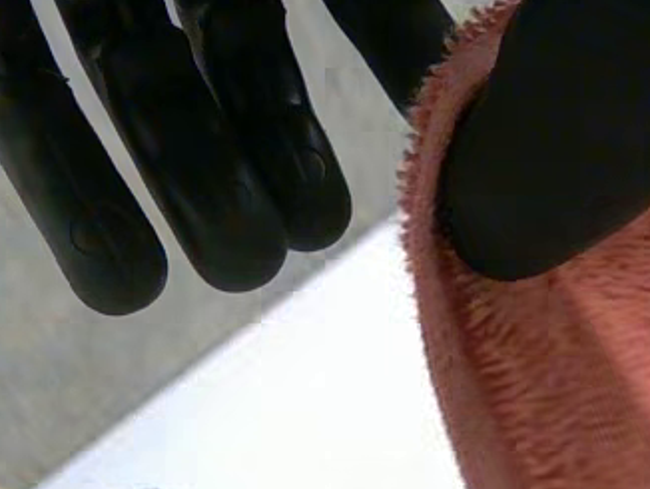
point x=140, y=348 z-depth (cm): 70.1
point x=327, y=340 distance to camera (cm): 61.5
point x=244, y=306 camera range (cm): 73.6
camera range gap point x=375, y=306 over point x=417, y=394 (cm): 14.0
